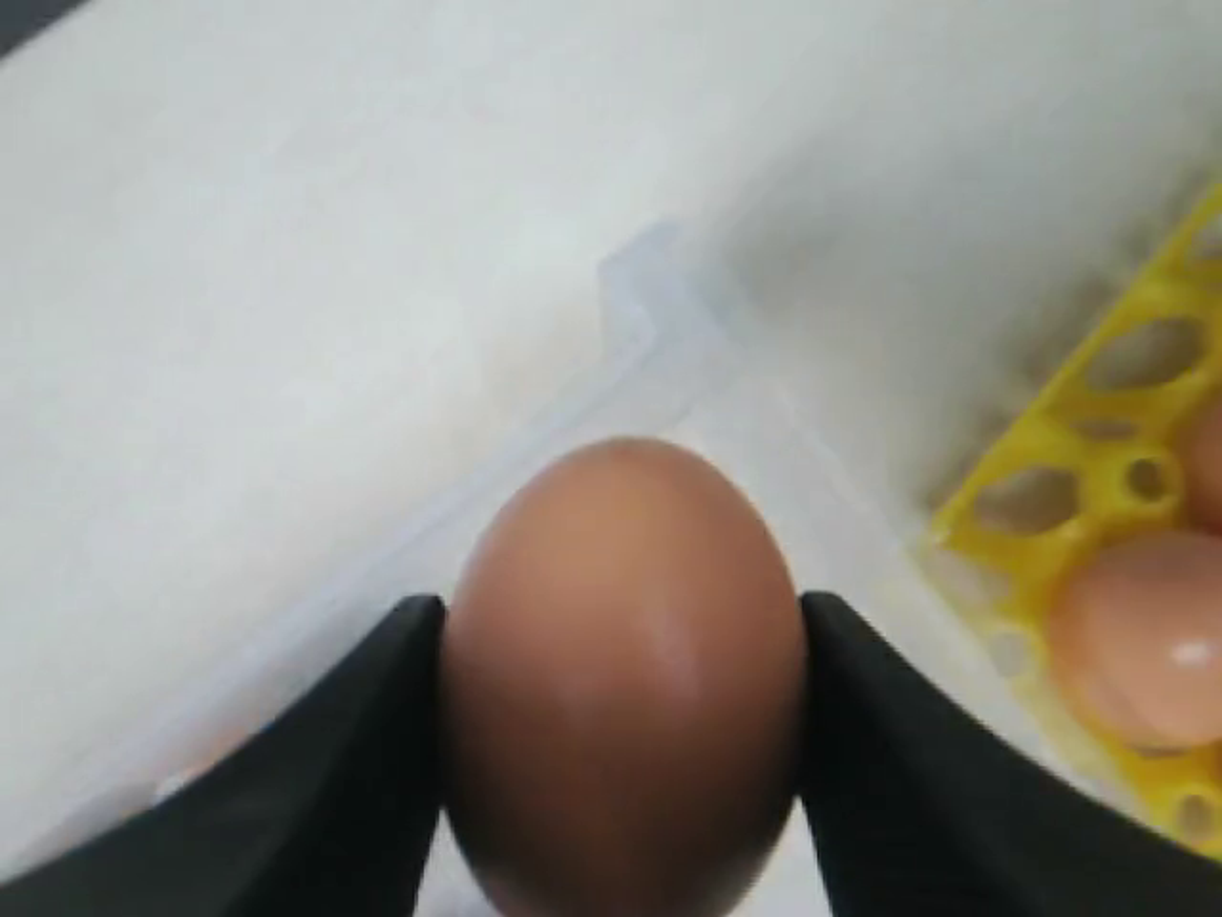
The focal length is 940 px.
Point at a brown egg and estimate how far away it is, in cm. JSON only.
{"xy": [625, 640], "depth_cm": 9.5}
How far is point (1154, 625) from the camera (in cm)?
18.4
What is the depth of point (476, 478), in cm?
24.2
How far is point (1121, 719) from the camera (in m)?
0.192
